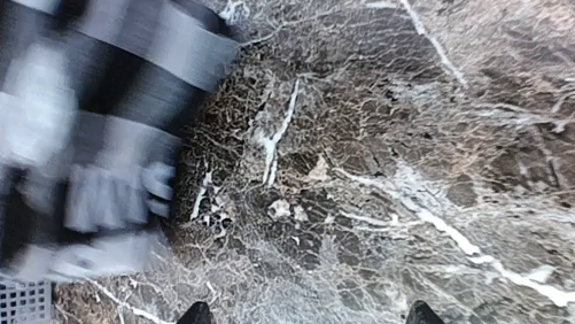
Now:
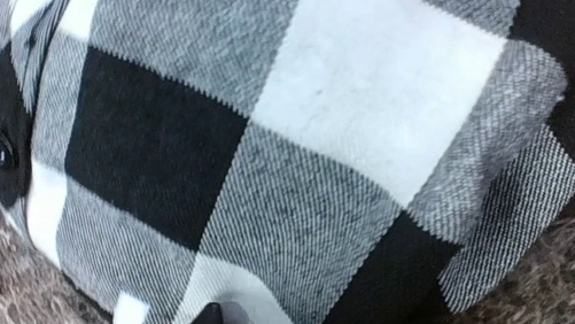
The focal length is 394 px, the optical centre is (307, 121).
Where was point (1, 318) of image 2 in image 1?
out of view
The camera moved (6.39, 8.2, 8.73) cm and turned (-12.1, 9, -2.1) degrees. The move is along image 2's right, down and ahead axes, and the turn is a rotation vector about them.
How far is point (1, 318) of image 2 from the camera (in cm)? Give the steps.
Match in image 1: out of view, so can't triangulate
Depth by eye ≈ 17.6 cm
